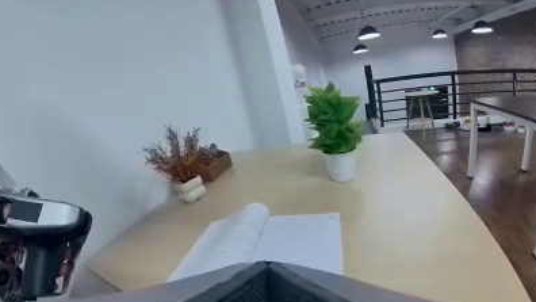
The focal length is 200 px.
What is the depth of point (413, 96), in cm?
278.2
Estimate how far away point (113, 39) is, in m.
0.615
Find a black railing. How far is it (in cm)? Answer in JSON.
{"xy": [456, 88], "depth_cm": 272.7}
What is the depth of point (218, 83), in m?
1.262
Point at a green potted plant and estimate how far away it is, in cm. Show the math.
Pixel: (330, 110)
Endpoints: (319, 133), (361, 130)
Size in pixels = √((361 - 319)² + (133 - 130)²) = 42 px
Actual size ≈ 11.8 cm
Depth = focal length · actual size / size in pixels = 200 · 11.8 / 42 = 56.2 cm
